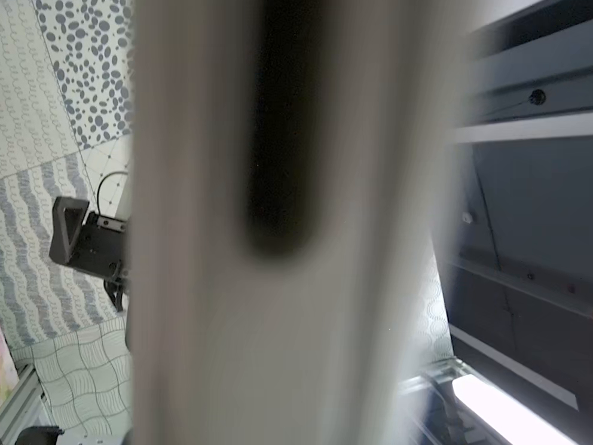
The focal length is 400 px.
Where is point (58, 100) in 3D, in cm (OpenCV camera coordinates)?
(-49.0, -24.1, 74.1)

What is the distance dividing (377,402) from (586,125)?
7.019 ft

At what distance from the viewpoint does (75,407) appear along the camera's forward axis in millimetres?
836

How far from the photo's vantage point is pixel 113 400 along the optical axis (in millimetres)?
856

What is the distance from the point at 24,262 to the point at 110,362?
0.29m

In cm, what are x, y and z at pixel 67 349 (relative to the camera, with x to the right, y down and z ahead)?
(-51.3, 27.3, 81.2)

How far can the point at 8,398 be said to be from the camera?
2.193 ft

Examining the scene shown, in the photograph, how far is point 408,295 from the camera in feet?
0.19

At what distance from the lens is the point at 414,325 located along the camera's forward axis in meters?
0.06

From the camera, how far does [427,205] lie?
0.06 m

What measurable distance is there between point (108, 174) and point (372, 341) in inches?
33.16

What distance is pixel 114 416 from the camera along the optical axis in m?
0.86

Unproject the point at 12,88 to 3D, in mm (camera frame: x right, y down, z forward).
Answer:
(-582, -265, 712)

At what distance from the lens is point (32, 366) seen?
790 mm

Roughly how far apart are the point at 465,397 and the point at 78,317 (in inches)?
32.14

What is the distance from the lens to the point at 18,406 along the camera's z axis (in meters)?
0.70

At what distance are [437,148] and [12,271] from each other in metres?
0.95
